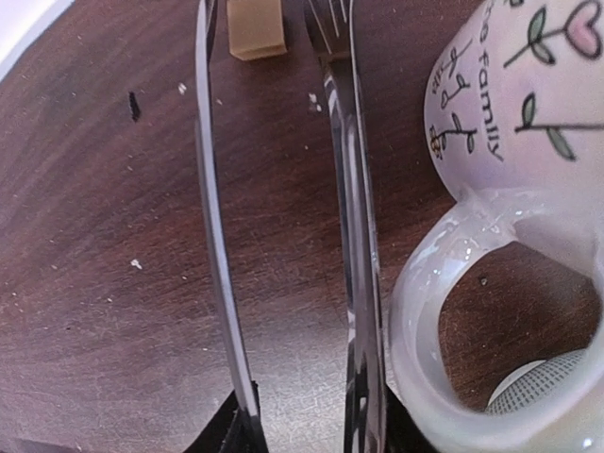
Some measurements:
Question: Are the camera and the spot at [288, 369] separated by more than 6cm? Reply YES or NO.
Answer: YES

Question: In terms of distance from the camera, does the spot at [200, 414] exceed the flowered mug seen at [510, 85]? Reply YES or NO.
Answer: YES

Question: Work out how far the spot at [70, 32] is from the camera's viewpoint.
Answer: 12.9cm

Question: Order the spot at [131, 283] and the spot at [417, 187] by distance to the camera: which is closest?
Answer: The spot at [417, 187]

